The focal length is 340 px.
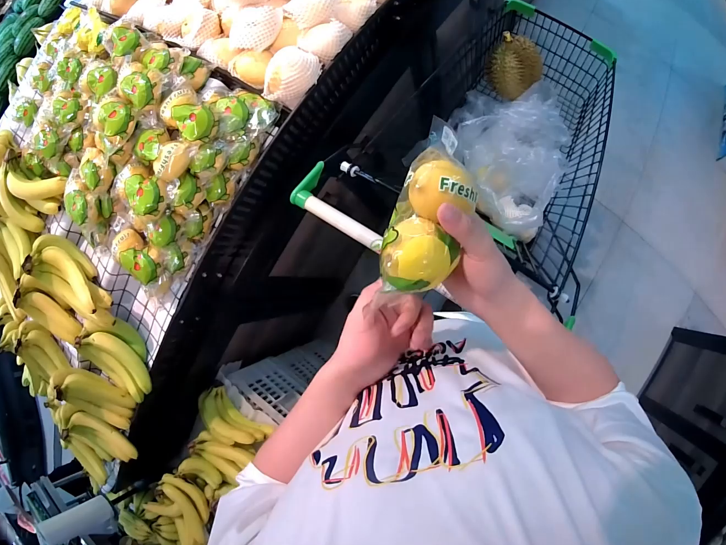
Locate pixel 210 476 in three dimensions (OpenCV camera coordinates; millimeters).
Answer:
(-429, 574, 760)

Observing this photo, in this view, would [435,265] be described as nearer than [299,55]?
Yes

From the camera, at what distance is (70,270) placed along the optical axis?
20.25 inches

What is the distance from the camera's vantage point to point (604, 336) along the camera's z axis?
3.983ft

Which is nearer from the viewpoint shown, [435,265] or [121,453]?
[435,265]

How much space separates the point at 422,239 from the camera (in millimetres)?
270

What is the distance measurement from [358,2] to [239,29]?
230 mm

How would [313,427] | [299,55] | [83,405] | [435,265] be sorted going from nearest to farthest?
[435,265] < [313,427] < [299,55] < [83,405]

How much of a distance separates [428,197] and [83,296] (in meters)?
0.666

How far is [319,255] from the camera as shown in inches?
38.77

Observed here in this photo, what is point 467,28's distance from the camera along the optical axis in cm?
94.1

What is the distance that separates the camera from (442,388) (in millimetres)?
321

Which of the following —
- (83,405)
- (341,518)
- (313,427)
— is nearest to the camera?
(341,518)

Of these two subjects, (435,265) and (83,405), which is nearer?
(435,265)

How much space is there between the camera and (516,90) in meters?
0.842

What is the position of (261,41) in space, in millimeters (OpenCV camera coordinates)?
(-187, -427, 503)

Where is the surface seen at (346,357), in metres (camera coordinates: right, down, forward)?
(-0.017, 0.087, 0.341)

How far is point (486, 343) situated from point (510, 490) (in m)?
0.221

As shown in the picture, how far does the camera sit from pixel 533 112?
0.799 meters

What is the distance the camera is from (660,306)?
114.8 centimetres

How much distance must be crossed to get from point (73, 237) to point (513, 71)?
1.266m

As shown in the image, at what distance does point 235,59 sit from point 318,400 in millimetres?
617

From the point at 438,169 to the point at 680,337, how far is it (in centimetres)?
192.8
